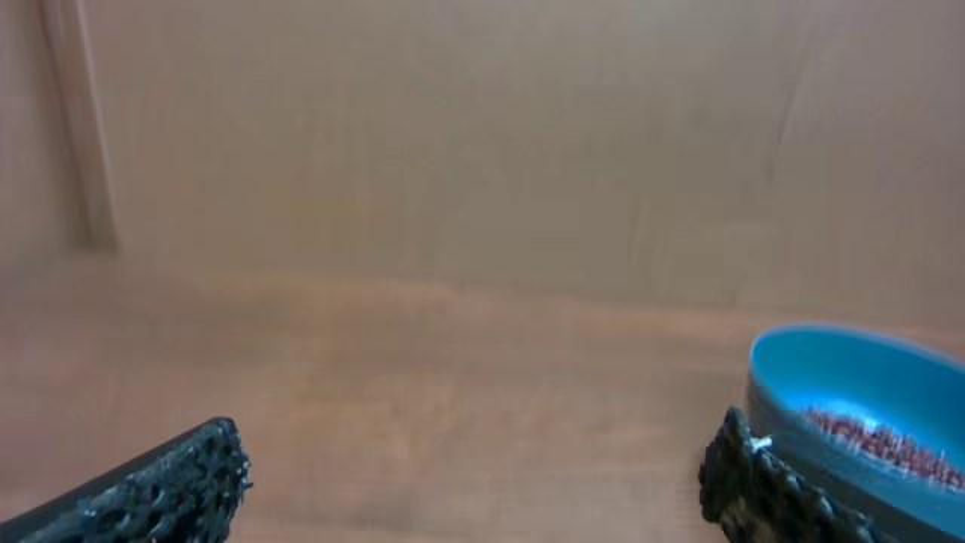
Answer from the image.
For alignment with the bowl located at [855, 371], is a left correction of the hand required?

no

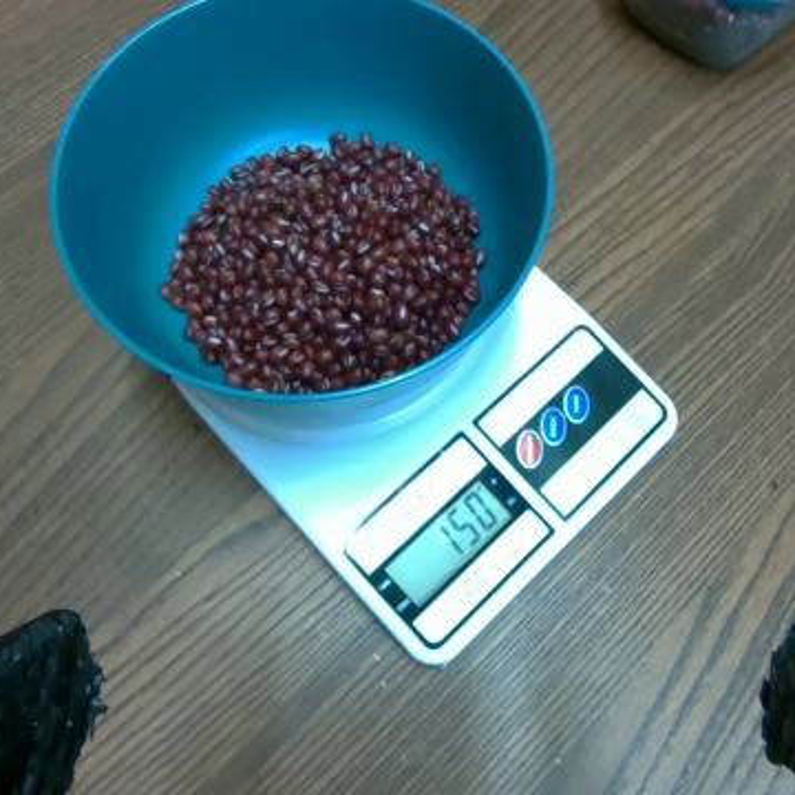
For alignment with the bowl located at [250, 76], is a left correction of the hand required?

yes

